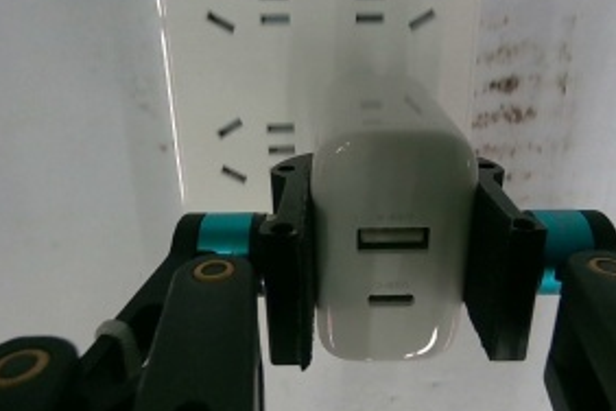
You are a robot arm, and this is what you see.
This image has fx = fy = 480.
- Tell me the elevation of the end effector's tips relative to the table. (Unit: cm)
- 6.1 centimeters
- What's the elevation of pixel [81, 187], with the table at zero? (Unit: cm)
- 0.0 centimeters
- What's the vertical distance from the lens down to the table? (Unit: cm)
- 16.3 centimeters
